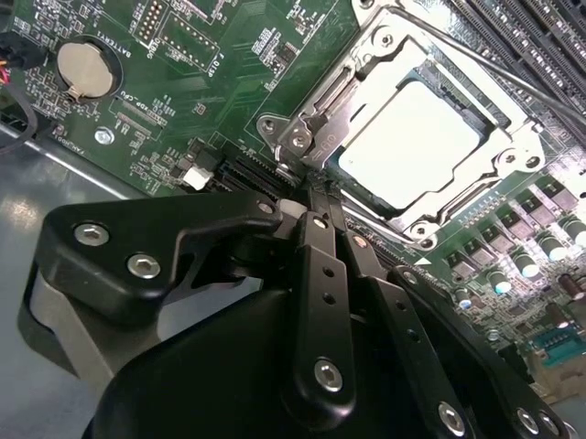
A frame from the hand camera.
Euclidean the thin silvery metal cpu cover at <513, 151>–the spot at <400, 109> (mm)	49
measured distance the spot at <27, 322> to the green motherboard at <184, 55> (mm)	101
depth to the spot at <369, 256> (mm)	120
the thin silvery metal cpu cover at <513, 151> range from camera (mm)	139
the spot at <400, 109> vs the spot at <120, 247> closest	spot at <120, 247>
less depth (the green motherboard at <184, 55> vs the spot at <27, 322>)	spot at <27, 322>
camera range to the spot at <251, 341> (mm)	71
